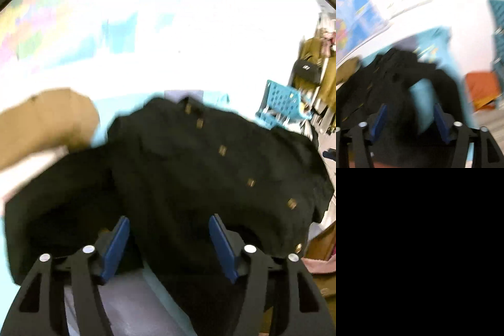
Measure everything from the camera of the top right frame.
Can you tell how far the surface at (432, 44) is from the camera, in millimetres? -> Looks like 395 mm.
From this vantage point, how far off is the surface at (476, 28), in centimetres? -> Its depth is about 41.6 cm.
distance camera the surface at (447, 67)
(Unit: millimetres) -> Its depth is about 268 mm.
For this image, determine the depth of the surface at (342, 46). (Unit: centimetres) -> It's about 50.5 cm away.
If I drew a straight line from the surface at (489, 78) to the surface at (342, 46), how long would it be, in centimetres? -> It's about 114.8 cm.
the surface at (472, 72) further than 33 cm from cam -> yes
